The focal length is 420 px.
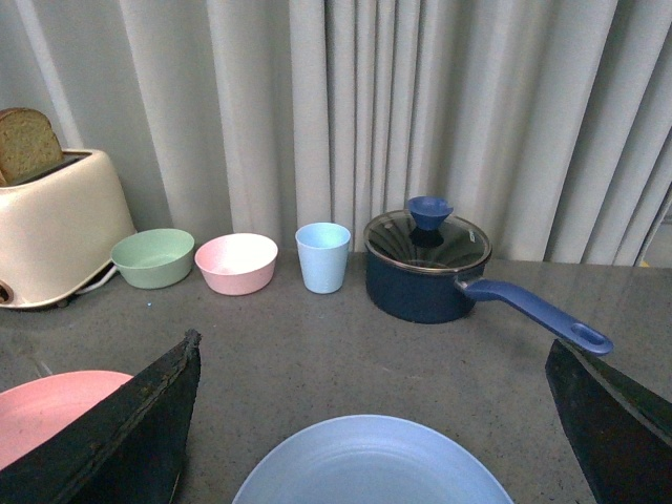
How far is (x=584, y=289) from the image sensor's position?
625 mm

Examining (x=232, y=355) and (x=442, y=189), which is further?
(x=442, y=189)

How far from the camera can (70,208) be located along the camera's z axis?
1.830ft

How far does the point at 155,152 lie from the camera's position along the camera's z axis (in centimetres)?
63.2

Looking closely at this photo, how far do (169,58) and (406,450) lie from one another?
0.572m

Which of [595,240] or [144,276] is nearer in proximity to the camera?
[144,276]

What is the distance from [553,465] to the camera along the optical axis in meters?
0.371

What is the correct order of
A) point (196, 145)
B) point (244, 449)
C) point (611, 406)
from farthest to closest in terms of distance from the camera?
1. point (196, 145)
2. point (244, 449)
3. point (611, 406)

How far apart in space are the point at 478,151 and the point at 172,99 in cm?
44.7

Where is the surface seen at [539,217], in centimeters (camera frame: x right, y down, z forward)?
(31.6, -6.1, 64.9)

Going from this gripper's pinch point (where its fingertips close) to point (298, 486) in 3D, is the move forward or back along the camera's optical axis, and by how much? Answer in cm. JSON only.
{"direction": "forward", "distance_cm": 24.0}

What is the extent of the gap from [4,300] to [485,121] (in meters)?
0.680

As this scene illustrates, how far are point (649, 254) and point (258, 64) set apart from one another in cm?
68.0

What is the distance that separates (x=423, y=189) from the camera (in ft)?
2.092

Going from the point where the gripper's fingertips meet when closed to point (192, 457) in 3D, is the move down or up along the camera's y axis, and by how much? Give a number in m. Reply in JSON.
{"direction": "down", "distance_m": 0.159}

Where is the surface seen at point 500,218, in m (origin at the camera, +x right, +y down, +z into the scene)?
(0.273, -0.063, 0.695)

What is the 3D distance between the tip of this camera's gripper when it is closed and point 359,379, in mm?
376

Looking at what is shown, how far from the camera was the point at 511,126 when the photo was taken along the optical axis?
60.6 cm

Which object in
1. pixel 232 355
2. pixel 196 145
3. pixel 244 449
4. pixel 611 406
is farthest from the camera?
pixel 196 145

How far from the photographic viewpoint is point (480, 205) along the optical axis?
647 mm

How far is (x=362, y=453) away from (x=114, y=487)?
1.092ft

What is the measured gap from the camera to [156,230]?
0.680 metres

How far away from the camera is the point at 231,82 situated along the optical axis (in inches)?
22.03

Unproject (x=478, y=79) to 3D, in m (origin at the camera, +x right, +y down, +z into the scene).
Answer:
(0.192, -0.241, 0.563)

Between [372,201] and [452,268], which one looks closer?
[452,268]

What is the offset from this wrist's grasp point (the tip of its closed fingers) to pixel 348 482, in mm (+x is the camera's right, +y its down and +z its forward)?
(2, 167, 248)

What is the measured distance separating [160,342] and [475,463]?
374mm
